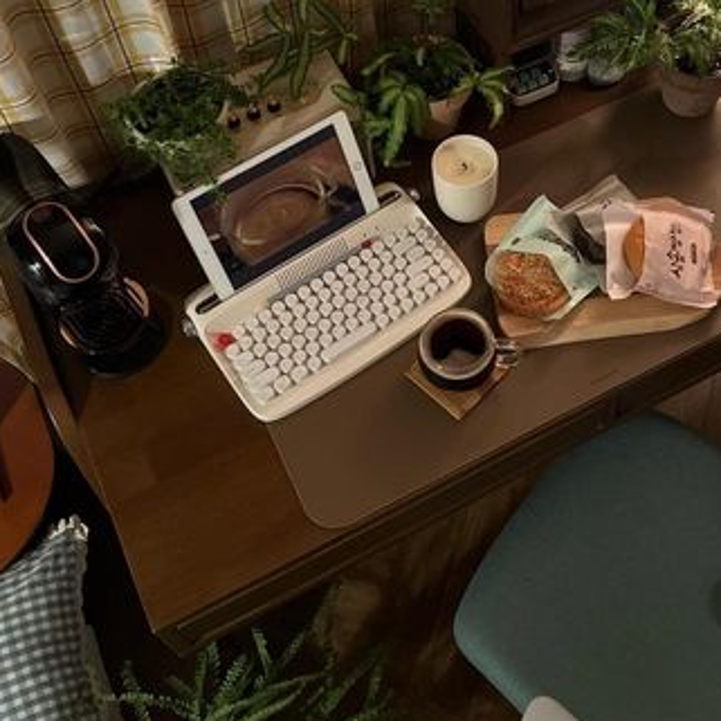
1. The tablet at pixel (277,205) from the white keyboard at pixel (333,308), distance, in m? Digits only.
0.14
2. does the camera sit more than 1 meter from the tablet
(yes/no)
yes
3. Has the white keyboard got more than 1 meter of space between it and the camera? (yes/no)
yes
